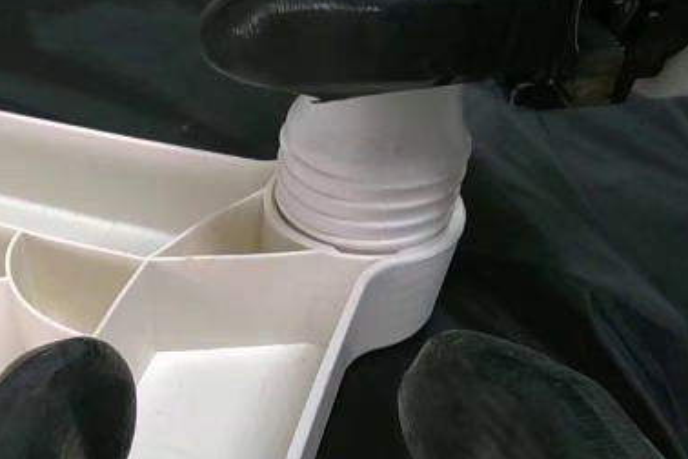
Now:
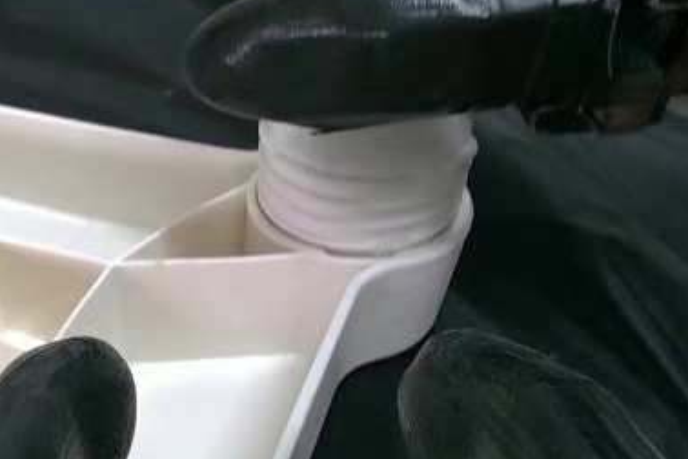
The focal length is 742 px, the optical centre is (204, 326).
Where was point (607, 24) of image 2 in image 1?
moved
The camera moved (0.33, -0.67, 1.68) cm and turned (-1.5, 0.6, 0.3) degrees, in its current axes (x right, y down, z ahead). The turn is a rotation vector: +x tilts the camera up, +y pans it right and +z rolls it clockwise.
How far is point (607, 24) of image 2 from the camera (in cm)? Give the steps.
Match in image 1: it moved, so can't triangulate
Estimated depth ~ 11.2 cm
